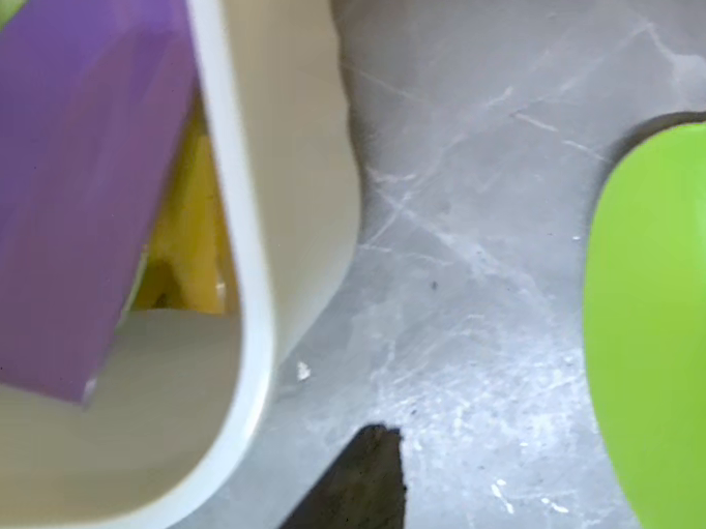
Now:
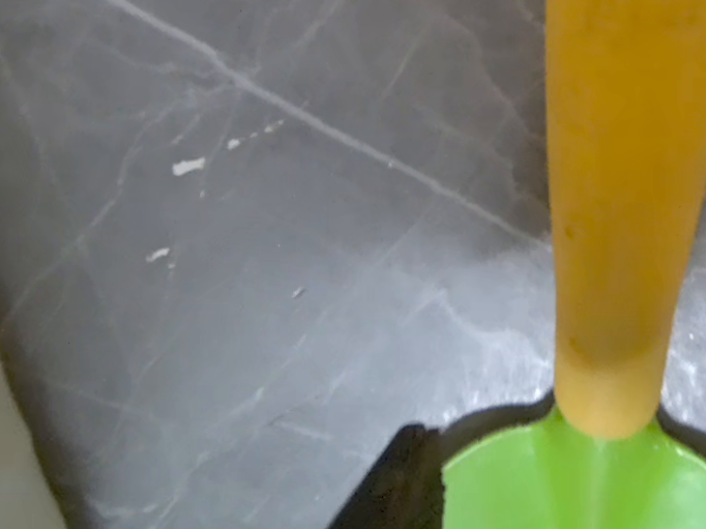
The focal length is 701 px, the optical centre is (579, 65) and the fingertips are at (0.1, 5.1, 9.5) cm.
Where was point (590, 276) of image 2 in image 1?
out of view
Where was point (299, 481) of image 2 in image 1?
[525, 162]
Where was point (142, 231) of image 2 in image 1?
out of view
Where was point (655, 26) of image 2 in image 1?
out of view
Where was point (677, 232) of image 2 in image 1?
out of view
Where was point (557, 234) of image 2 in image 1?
out of view
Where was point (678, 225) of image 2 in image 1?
out of view
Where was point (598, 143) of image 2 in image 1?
out of view
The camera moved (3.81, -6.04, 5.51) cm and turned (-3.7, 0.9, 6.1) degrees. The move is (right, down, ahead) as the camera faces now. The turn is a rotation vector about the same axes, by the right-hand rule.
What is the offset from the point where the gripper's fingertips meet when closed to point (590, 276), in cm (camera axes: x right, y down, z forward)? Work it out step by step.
Match in image 1: out of view, so can't triangulate
Estimated depth ≈ 9.6 cm
Right of the camera ≈ 0.2 cm
Down from the camera ≈ 2.7 cm
Offset = (right, down, depth) - fingertips = (0.2, 2.7, 9.6) - (0.1, 5.1, 9.5) = (0.1, -2.4, 0.1) cm
Would the fingertips close on that exact spot? no
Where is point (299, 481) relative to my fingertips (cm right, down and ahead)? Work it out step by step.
Match in image 1: (525, 162)
Lens distortion: small
With the camera's turn undone = (525, 162) rotated by (3.7, -0.9, -6.1) degrees = (523, 122)
Shift in y = 122 - 481 = -359 px
Pixels from centre = 122 - 65 = 57 px
Depth = (focal length · move down - pixels from centre · move ahead) / shift = (701 · (-6.04) - 57 · 5.51) / (-359) = (-4234.04 - 314.07) / (-359) = -4548.11 / (-359) = 12.7 cm
Right of the camera ≈ -5.1 cm
Down from the camera ≈ 7.1 cm
Offset = (right, down, depth) - fingertips = (-5.1, 7.1, 12.7) - (0.1, 5.1, 9.5) = (-5.2, 2.0, 3.2) cm
Would the fingertips close on that exact spot? no
